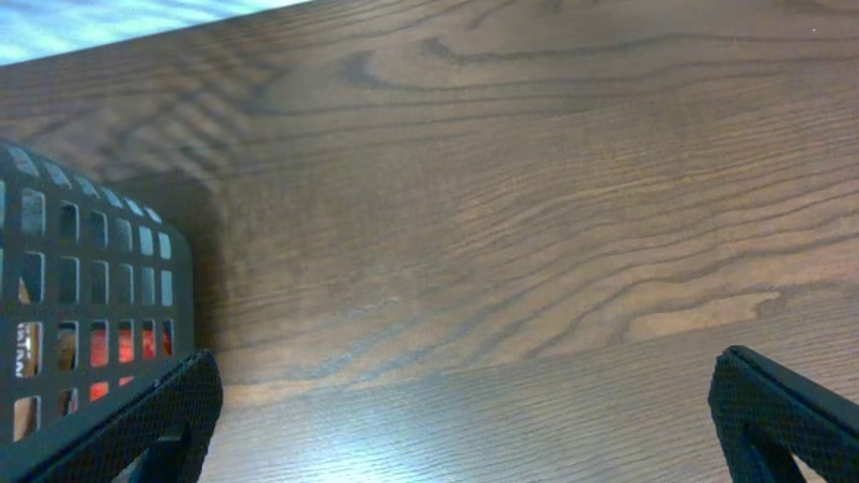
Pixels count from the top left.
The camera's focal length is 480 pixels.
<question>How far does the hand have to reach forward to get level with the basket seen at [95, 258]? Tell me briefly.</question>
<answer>Looks like 0.174 meters.</answer>
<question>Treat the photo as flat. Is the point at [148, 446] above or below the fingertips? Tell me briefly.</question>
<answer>In the photo, the point at [148, 446] is below the fingertips.</answer>
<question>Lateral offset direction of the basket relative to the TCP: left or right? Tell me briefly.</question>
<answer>Easy: left.</answer>
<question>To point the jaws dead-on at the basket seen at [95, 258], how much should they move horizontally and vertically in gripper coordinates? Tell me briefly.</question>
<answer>It's 0.223 meters left and 0.069 meters down.</answer>
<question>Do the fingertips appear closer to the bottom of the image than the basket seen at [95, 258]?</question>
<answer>Yes.</answer>
